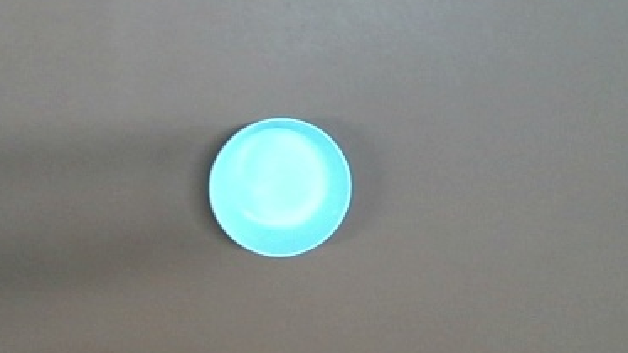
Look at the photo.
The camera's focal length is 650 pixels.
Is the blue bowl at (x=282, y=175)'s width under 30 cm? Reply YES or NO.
YES.

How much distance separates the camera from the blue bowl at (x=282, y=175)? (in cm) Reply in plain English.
Its depth is about 59.1 cm.

